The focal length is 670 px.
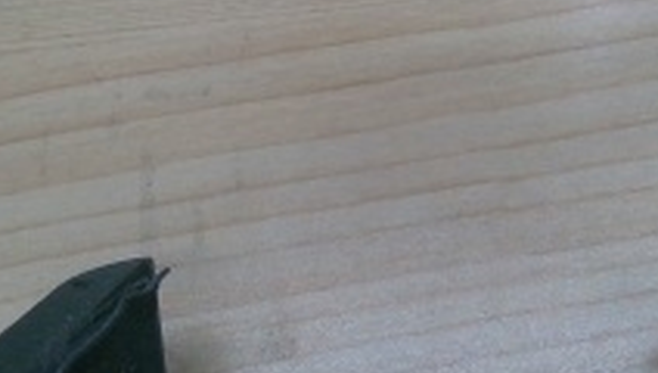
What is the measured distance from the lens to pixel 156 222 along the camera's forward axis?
126mm

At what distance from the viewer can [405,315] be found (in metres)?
0.114

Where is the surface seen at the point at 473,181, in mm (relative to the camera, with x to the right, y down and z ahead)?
(27, -1, 127)

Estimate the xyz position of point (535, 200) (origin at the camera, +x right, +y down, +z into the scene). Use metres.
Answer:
(0.039, 0.003, 0.124)

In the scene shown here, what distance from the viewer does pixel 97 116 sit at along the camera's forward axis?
0.138m

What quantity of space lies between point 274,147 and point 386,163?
22 millimetres

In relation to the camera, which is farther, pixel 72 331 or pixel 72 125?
pixel 72 125

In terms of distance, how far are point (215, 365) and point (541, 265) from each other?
5.9 cm

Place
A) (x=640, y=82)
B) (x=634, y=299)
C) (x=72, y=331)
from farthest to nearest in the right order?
(x=640, y=82), (x=634, y=299), (x=72, y=331)

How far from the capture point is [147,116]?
0.448 ft

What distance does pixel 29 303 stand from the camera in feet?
0.391

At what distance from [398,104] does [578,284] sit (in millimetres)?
49

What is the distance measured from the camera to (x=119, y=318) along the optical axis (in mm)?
78

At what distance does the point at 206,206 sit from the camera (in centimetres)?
12.6

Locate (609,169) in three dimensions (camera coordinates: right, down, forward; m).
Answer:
(0.054, -0.003, 0.126)

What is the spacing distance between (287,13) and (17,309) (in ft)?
0.260

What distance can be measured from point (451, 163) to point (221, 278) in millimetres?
48

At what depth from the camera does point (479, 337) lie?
0.364 feet

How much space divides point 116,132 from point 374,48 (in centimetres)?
5.4

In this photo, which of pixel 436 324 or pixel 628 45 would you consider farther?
pixel 628 45

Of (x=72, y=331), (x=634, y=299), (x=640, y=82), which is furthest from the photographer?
(x=640, y=82)

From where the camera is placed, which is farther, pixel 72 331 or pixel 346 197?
pixel 346 197

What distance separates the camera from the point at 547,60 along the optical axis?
0.451 ft
